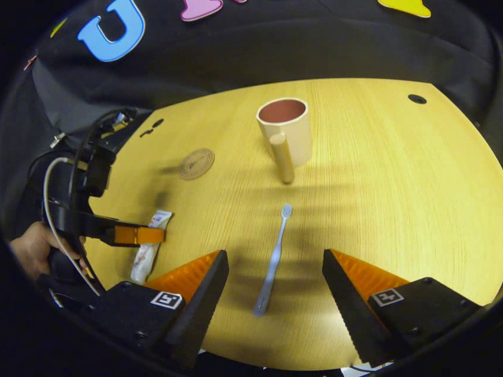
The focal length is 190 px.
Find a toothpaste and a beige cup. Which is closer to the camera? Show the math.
Toothpaste: pixel (149, 249), depth ~ 23.6 cm
Beige cup: pixel (283, 117), depth ~ 31.3 cm
Compare the depths: 23.6 < 31.3
Closer to the camera: toothpaste
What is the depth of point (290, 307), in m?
0.169
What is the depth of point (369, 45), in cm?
35.3
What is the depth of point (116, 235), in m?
0.174
